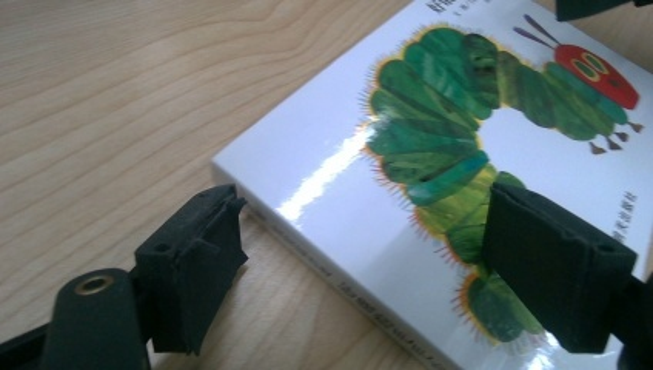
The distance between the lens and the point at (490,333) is 3.4 in.
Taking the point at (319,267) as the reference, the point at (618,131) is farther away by 1.4 in.
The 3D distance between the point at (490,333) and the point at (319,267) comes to 1.9 in.
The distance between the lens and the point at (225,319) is 3.7 in.
